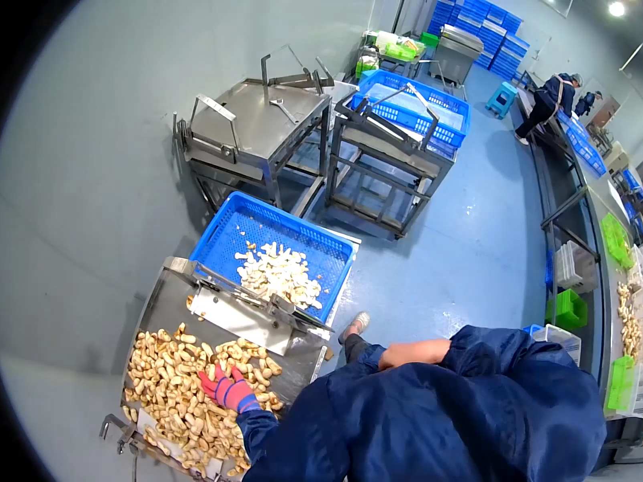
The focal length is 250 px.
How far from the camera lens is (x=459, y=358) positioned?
11.20 inches

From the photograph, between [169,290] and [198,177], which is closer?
[169,290]

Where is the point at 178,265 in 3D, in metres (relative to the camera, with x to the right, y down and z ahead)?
(-0.300, 0.046, 0.453)

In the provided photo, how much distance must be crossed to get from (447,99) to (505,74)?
730.6 cm

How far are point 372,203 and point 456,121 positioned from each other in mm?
804

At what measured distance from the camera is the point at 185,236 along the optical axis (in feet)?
4.203

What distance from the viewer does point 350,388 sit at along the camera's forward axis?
0.844 feet

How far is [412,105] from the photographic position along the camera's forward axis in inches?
47.12

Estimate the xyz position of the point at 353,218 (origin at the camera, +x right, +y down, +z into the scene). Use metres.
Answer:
(0.208, -0.145, 1.591)

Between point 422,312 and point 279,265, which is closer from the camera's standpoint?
point 279,265

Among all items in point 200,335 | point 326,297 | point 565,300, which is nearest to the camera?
point 200,335

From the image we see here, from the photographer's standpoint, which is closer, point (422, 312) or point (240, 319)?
point (240, 319)

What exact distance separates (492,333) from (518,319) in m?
1.576

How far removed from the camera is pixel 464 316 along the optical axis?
1332 mm

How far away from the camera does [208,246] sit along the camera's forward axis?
3.121 feet

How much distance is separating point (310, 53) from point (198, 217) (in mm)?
1591

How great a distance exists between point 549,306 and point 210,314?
218.4cm

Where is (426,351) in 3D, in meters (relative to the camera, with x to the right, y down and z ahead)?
(0.156, 0.170, 0.325)

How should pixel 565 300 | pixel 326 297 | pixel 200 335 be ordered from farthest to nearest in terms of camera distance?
pixel 565 300 > pixel 326 297 > pixel 200 335

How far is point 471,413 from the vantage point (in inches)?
5.57

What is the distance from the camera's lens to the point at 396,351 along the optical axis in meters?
0.361

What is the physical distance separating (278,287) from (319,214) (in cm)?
83.6

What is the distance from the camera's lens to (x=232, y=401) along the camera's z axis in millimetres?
488
